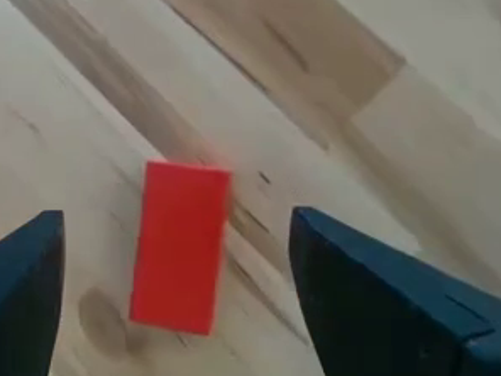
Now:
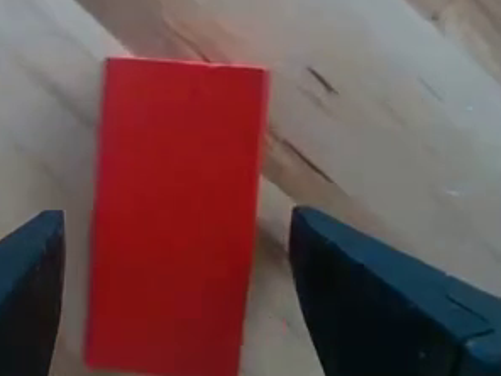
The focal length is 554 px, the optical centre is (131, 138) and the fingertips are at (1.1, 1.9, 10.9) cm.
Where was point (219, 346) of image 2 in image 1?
[200, 313]
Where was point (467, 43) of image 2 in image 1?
[344, 163]
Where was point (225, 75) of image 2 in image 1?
[207, 174]
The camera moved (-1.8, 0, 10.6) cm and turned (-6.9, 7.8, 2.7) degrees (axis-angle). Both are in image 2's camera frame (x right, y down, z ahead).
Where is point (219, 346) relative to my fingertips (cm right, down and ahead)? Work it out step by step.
In image 1: (200, 313)
Lens distortion: small
Corrected for the turn = (200, 313) rotated by (6.9, -7.8, -2.7) degrees = (130, 239)
Parallax in y = 239 - 346 = -107 px
Pixels from centre = 239 - 138 = 101 px
Depth = (focal length * move down - pixels from centre * move ahead) / parallax = (554 * 0 - 101 * 10.6) / (-107) = (0 - 1070.6) / (-107) = -1070.6 / (-107) = 10.0 cm
Right of the camera = (x - centre x) * depth / focal length = (219 - 131) * 10.0 / 554 = 1.6 cm
Down from the camera = (y - centre y) * depth / focal length = (346 - 138) * 10.0 / 554 = 3.8 cm
Offset = (right, down, depth) - fingertips = (1.6, 3.8, 10.0) - (1.1, 1.9, 10.9) = (0.5, 1.9, -0.9) cm
If I closed now, would that point be between the fingertips? maybe
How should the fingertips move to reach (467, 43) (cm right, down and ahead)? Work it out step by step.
In image 1: (344, 163)
Lens distortion: small
Corrected for the turn = (344, 163) rotated by (6.9, -7.8, -2.7) degrees = (261, 88)
Parallax in x = 261 - 467 = -206 px
Pixels from centre = 261 - 131 = 130 px
Depth = (focal length * move right - pixels from centre * move ahead) / parallax = (554 * (-1.8) - 130 * 10.6) / (-206) = (-997.2 - 1378) / (-206) = -2375.2 / (-206) = 11.5 cm
Right of the camera = (x - centre x) * depth / focal length = (467 - 131) * 11.5 / 554 = 7.0 cm
Down from the camera = (y - centre y) * depth / focal length = (43 - 138) * 11.5 / 554 = -2.0 cm
Offset = (right, down, depth) - fingertips = (7.0, -2.0, 11.5) - (1.1, 1.9, 10.9) = (5.9, -3.9, 0.6) cm
If I closed now, would that point be between the fingertips? no
